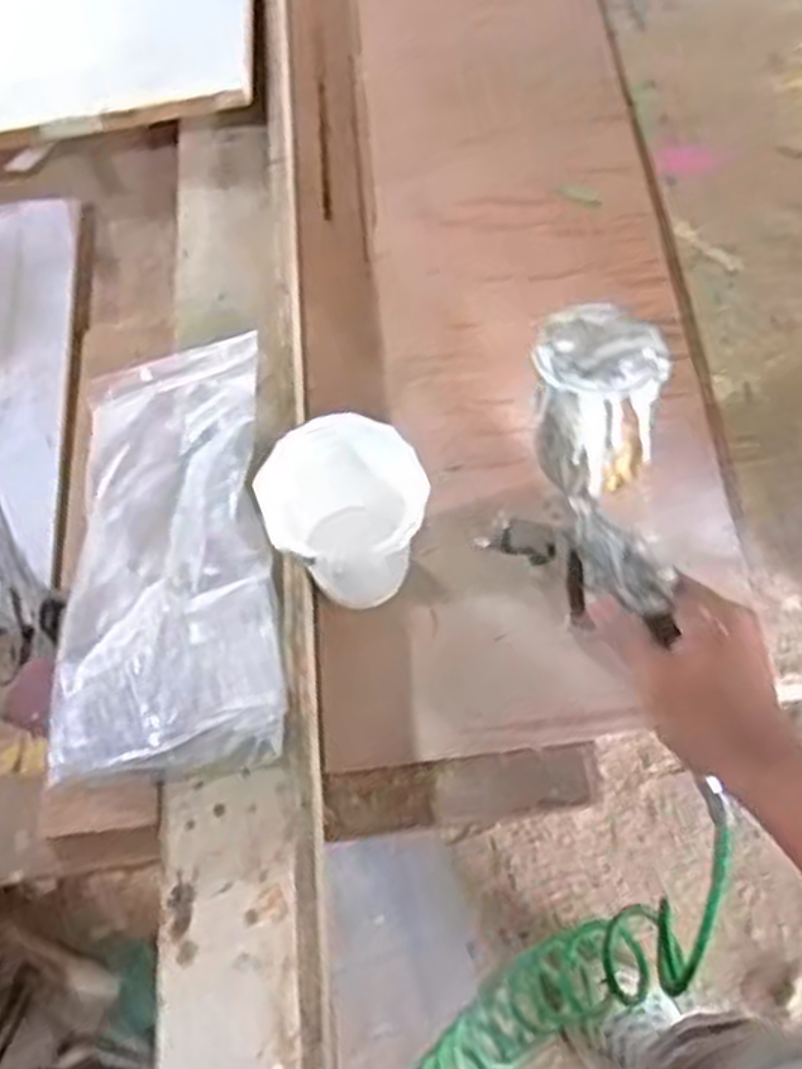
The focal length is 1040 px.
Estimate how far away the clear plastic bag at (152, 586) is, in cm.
67.0
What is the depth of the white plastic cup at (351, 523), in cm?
65.0
